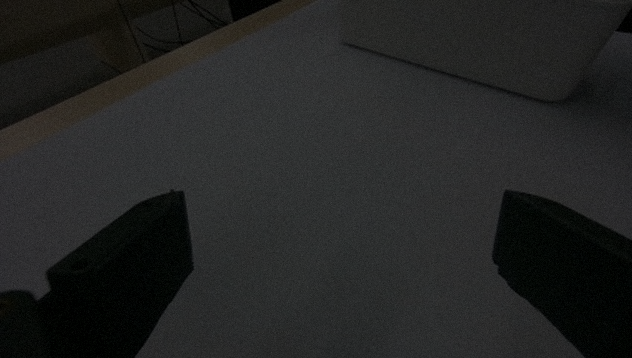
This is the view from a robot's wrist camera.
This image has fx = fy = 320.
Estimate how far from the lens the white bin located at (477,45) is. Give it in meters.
0.315 m

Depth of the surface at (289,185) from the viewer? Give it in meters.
0.258 m

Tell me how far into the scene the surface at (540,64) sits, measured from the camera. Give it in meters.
0.294 m

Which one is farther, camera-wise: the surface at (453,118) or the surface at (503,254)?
The surface at (453,118)

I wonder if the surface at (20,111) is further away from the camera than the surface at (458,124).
Yes

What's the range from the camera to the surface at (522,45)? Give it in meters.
0.292 m

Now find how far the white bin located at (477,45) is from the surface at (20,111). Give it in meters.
1.863 m

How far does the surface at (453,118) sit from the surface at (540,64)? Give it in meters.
0.088 m

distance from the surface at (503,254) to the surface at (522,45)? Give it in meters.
0.278 m

